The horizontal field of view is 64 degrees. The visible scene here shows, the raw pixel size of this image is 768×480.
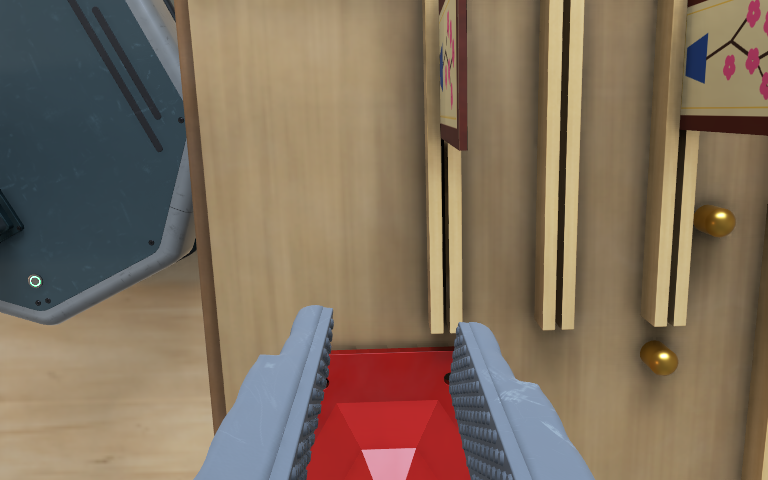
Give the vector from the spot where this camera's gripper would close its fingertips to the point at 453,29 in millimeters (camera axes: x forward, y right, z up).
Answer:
(50, 26, 124)

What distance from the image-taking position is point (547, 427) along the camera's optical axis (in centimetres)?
13.6

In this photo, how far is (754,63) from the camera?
282 millimetres

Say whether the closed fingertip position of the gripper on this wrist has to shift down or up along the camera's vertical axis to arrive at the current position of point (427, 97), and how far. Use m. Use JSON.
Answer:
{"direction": "up", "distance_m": 0.119}

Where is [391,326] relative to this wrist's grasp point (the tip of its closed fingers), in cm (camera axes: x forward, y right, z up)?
(20.3, 0.2, -2.1)

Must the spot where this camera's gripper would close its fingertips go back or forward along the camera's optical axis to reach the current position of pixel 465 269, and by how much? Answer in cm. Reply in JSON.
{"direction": "forward", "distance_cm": 19.5}

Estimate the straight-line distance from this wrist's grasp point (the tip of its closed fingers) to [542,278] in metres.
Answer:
0.200

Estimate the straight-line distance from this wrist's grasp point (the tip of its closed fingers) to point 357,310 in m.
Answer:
0.202

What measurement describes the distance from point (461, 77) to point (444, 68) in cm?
7.9

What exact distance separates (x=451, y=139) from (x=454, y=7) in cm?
5.8

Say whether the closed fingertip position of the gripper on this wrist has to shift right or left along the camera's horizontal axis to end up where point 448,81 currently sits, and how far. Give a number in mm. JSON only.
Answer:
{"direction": "right", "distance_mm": 28}

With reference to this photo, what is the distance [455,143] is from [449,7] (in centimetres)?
6.4

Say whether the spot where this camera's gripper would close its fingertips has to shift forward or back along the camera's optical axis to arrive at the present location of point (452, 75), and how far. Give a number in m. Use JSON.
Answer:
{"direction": "forward", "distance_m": 0.061}

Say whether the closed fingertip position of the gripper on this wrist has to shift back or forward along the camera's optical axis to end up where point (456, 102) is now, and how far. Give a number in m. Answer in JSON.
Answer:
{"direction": "forward", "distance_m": 0.046}

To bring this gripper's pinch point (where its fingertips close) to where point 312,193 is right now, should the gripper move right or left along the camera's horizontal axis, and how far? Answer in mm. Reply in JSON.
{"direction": "left", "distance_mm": 48}

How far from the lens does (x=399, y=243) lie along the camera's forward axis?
0.396 metres

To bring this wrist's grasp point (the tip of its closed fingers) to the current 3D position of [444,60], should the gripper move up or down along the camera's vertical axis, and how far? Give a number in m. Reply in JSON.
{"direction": "up", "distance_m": 0.128}

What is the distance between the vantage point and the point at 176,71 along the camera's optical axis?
0.858 m

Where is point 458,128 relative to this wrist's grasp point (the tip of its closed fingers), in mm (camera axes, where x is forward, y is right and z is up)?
(40, 27, 81)

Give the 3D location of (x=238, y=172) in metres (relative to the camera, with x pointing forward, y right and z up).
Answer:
(0.387, -0.092, 0.043)
